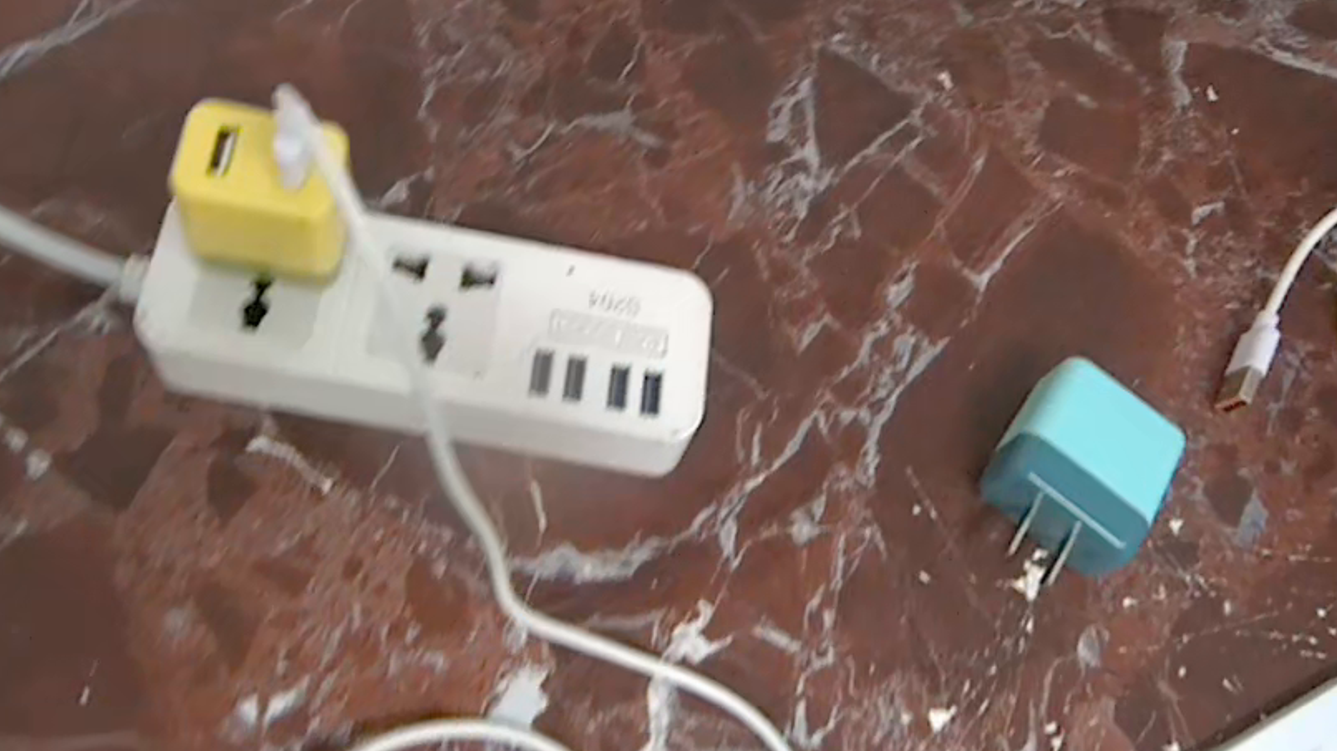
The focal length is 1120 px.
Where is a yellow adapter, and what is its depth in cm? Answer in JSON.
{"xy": [257, 222], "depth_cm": 27.9}
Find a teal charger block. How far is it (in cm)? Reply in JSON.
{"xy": [1087, 458], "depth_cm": 32.0}
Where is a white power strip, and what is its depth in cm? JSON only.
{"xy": [556, 340], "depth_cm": 31.4}
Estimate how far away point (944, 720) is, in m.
0.313
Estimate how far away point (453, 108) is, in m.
0.377
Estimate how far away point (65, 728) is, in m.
0.289
